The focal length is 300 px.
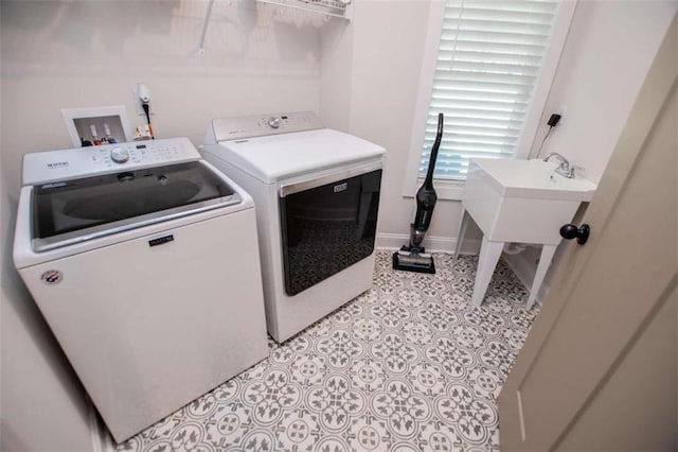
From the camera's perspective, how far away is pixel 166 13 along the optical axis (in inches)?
55.9

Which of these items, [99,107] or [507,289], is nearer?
[99,107]

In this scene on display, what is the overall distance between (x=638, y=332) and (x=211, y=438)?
1455 millimetres

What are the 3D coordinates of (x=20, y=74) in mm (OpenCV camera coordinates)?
(-1282, -608, 1195)

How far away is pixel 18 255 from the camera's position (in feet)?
2.50

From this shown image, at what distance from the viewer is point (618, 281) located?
2.35ft

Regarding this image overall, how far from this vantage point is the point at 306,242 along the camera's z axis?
54.8 inches

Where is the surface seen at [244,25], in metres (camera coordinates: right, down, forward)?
(-0.53, -1.11, 1.65)

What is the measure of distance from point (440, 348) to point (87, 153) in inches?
75.2

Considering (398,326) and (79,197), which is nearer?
(79,197)

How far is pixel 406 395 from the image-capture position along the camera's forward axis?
4.57 feet

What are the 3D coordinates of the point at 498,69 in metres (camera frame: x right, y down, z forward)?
(0.99, -0.97, 1.85)

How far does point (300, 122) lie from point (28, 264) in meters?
1.36

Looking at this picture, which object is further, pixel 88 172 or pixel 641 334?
pixel 88 172

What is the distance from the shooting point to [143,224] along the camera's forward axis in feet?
3.05

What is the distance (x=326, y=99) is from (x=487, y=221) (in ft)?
4.35

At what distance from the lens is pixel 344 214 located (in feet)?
4.90

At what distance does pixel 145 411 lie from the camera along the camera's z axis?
3.89ft

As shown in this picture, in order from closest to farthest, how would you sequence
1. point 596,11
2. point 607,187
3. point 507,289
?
point 607,187, point 596,11, point 507,289

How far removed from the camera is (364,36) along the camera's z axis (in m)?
1.76

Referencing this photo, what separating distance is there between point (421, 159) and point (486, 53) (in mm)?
731

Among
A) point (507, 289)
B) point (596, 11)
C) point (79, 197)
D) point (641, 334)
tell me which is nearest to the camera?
point (641, 334)

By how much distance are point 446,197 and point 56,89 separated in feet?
7.48
